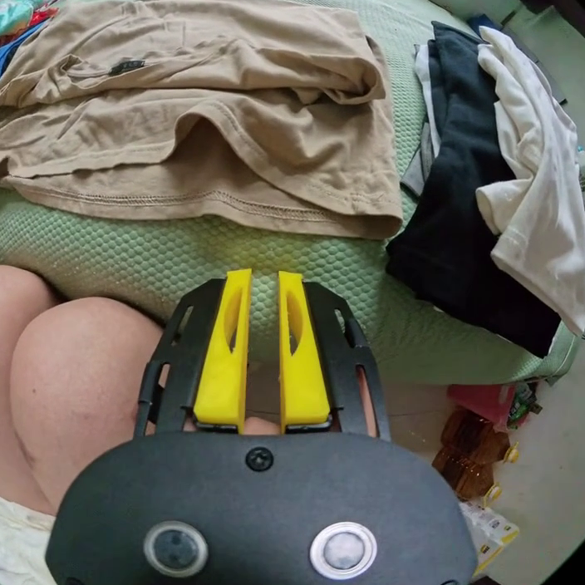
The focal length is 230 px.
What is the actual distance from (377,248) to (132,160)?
202 millimetres

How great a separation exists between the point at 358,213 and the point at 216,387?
0.470 feet

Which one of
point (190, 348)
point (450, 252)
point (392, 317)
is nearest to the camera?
point (190, 348)

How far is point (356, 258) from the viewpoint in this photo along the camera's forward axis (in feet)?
0.56

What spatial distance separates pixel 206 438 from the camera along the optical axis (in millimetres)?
48

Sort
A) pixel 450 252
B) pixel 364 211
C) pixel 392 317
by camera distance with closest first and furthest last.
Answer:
pixel 450 252 < pixel 364 211 < pixel 392 317

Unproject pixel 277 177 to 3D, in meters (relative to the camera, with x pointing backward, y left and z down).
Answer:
(-0.154, 0.009, -0.082)

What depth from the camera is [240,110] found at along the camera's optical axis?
0.13m

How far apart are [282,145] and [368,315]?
143 mm

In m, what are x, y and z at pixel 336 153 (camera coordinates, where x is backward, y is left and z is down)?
(-0.158, -0.036, -0.106)

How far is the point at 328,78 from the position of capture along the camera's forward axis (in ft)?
0.47

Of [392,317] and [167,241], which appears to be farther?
[392,317]

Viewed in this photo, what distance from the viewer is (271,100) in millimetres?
160

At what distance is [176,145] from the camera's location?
13.4 cm

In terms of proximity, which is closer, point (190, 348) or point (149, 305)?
point (190, 348)

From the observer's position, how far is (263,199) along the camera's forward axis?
0.505 ft

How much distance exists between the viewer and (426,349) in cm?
20.2

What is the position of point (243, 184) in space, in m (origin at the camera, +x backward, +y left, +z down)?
(-0.151, 0.034, -0.076)

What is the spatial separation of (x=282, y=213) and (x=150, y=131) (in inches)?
5.16

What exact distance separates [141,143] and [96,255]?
0.10m

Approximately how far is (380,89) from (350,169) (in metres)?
0.08

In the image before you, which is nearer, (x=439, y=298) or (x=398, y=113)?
(x=439, y=298)

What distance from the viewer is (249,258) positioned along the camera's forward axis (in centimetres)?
15.8
